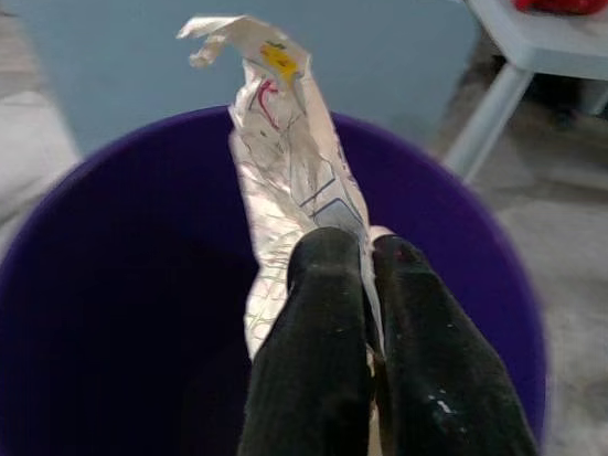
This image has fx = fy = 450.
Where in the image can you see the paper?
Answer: (285, 138)
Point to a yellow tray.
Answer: not in the image
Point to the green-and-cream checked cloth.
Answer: no green-and-cream checked cloth in this image
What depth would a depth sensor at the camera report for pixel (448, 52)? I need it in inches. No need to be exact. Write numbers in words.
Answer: sixteen inches
